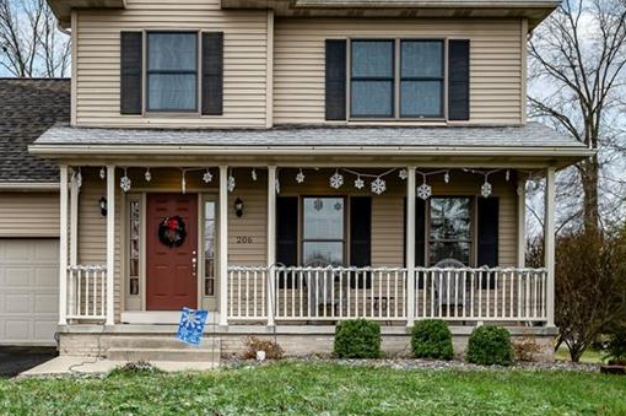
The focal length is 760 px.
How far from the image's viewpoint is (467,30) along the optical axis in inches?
549

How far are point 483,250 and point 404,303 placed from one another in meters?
1.81

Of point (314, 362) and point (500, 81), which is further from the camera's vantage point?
point (500, 81)

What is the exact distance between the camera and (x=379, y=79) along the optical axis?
1380 cm

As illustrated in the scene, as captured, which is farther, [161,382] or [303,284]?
[303,284]

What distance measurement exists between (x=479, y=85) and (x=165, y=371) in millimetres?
7618

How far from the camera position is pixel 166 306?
13191mm

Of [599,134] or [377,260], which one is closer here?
[377,260]

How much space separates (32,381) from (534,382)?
645cm

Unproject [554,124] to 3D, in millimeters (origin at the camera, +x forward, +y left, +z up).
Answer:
(24278, -7159, 2569)

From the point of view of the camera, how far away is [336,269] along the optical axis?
1233cm

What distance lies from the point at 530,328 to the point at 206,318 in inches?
203

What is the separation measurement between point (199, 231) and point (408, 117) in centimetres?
422

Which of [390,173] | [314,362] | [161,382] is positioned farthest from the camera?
[390,173]

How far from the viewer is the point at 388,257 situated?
1368 centimetres

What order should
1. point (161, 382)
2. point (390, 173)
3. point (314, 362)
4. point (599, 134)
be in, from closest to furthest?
point (161, 382), point (314, 362), point (390, 173), point (599, 134)

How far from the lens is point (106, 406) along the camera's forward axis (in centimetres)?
729

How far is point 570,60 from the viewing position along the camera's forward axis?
2432cm

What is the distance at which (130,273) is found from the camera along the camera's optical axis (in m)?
13.1

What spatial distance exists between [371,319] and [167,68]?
5.46m

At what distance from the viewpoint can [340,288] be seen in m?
12.6

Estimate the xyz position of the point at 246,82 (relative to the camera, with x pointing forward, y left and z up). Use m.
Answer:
(13.13, 1.18, 2.19)

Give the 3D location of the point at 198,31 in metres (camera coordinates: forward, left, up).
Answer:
(12.93, 2.00, 3.09)
